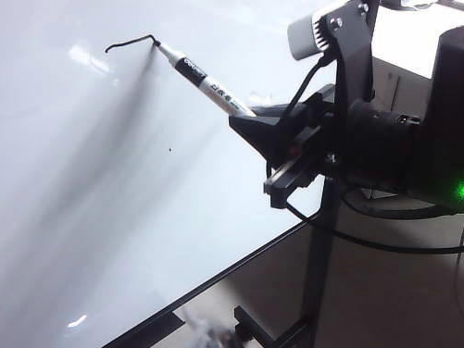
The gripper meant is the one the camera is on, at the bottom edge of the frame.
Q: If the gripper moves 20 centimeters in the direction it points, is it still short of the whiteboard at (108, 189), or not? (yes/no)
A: Yes.
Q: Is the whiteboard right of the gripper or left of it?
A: left
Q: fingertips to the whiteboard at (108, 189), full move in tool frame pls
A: Left by 14.1 centimeters, then down by 13.2 centimeters, then forward by 29.4 centimeters.
